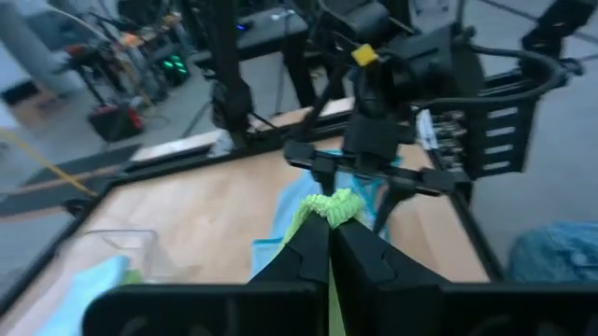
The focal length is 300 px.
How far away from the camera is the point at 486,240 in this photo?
0.358 meters

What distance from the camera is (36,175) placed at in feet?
11.352

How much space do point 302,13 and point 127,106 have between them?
371.0 centimetres

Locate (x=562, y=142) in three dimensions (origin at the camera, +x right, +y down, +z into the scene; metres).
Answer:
(1.374, -0.151, 1.573)

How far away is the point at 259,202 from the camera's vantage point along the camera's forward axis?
0.546m

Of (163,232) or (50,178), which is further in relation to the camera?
(50,178)

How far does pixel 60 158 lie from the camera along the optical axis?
356.1 cm

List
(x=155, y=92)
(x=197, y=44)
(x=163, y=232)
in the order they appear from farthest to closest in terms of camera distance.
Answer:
(x=155, y=92) > (x=197, y=44) > (x=163, y=232)

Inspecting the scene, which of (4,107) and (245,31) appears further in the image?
(4,107)

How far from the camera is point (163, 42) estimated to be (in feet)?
15.161

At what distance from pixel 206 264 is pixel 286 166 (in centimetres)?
24.4

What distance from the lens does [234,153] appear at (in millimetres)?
688

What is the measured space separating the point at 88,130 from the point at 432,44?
4.975 metres

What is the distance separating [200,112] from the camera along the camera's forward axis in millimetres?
3505

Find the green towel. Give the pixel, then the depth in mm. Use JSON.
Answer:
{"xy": [332, 203], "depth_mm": 101}

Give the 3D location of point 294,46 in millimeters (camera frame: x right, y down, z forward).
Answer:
(-21, -398, 960)

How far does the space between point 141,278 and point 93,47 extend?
14.040 feet

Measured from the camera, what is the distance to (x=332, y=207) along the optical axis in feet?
0.325
